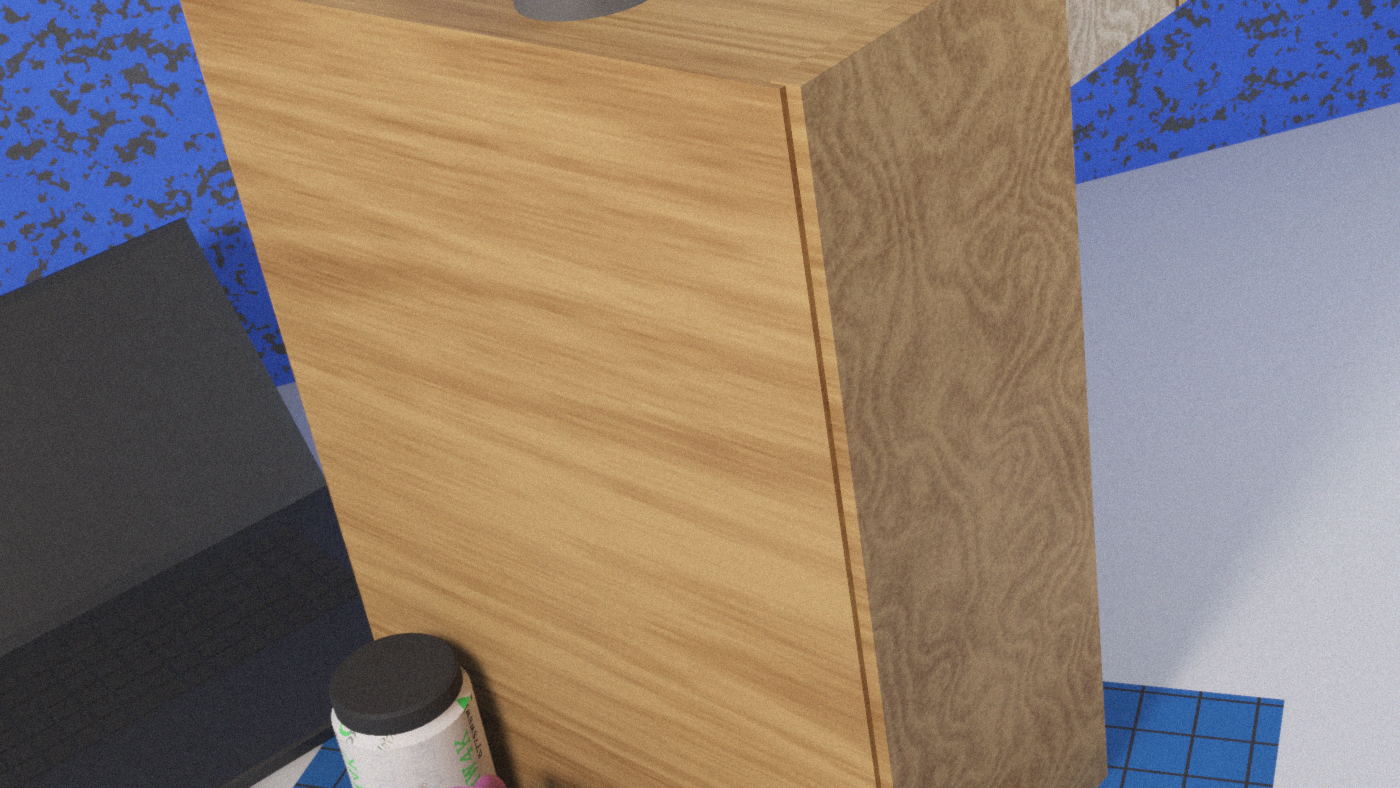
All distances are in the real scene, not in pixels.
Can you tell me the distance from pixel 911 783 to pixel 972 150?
29.1cm

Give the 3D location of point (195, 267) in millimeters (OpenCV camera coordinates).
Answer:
(-360, -90, 1376)

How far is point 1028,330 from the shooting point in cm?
85.7

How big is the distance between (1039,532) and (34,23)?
846mm

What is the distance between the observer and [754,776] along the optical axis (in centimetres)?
92.8

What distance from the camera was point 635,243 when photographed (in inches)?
30.99

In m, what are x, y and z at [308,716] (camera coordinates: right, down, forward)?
(-0.237, 0.195, 1.167)

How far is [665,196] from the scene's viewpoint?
76.1 cm

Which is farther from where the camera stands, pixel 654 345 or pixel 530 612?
pixel 530 612

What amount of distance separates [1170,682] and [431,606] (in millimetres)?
419

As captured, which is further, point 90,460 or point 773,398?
point 90,460

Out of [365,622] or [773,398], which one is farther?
[365,622]

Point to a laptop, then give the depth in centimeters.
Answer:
(158,536), 132.8 centimeters

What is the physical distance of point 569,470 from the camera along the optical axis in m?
0.90

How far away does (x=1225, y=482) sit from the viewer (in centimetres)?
125.0

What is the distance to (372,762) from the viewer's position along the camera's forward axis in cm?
101.4

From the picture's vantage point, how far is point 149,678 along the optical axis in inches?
48.11

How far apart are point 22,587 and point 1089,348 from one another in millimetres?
765
